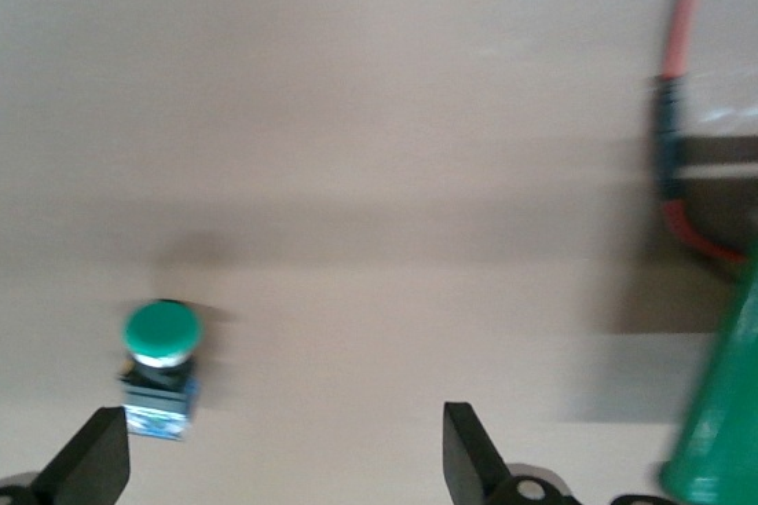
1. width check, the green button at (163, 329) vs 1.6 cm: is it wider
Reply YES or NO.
YES
